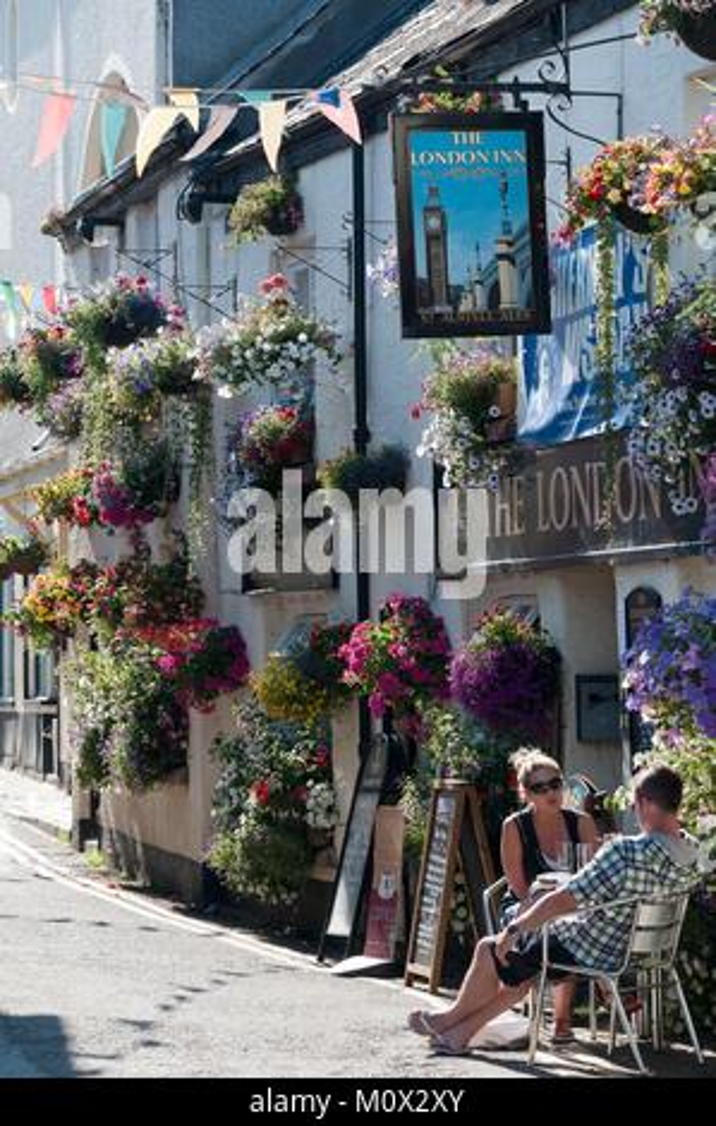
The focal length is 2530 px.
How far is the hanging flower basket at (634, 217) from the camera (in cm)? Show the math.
Edges: (613, 211), (659, 231)
True size: about 26.5 cm
Size in pixels = sqrt((659 - 613)^2 + (231 - 211)^2) = 50 px
Distance = focal length * true size / size in pixels = 2530 * 26.5 / 50 = 1340.9 cm
